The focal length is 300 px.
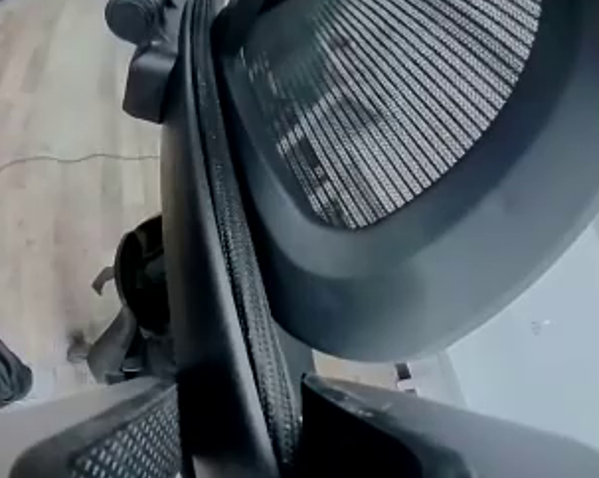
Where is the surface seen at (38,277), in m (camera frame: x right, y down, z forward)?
(-0.836, 0.136, 0.741)

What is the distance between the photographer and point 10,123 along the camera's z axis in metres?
0.84

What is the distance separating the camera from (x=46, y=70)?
1.05m

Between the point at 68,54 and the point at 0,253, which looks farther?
the point at 68,54

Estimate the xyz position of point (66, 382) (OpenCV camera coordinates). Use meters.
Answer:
(-0.676, 0.444, 0.676)

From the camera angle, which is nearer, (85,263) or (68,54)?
(85,263)

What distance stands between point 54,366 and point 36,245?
0.41 m

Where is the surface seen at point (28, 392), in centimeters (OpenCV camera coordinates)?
(-74.2, 45.2, 58.0)

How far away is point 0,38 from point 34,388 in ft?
5.75

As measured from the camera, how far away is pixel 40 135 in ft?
3.02

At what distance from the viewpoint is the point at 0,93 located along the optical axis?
0.84 meters

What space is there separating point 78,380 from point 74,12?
2.23 meters

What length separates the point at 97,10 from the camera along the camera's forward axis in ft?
4.88

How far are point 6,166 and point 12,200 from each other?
160 millimetres

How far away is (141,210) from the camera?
112.4 centimetres

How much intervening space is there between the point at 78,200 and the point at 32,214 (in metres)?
0.18

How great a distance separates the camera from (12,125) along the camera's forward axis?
2.764 ft

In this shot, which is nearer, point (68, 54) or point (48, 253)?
point (48, 253)

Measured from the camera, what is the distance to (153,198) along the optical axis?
119.0cm

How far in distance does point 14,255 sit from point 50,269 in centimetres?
13.1

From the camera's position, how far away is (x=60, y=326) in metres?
0.73
